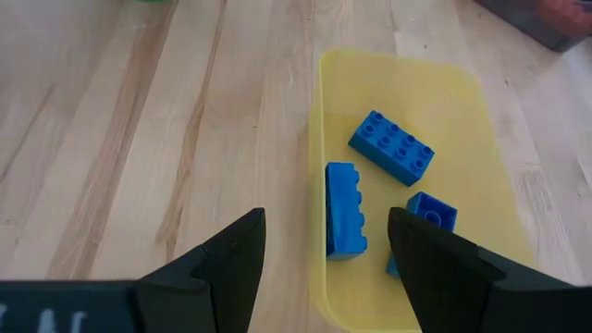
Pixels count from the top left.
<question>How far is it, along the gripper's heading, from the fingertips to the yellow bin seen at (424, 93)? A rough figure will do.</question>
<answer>Still 16 cm.</answer>
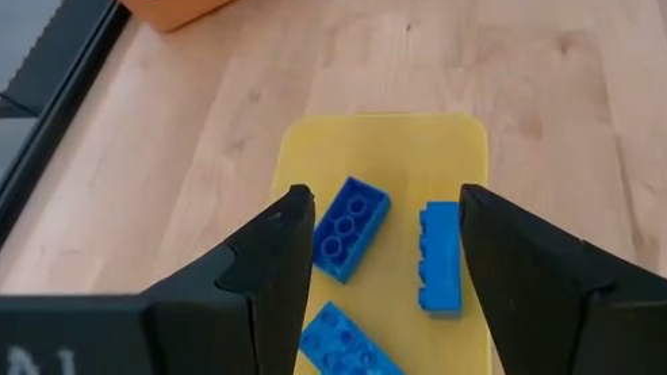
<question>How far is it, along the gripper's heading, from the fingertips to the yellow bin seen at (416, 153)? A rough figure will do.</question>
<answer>Still 18 cm.</answer>
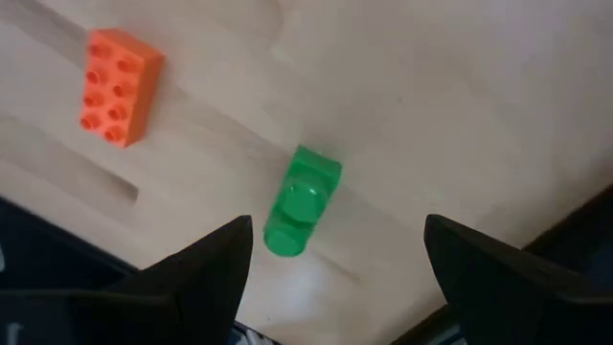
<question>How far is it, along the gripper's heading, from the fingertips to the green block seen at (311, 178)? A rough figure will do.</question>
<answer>Still 7 cm.</answer>
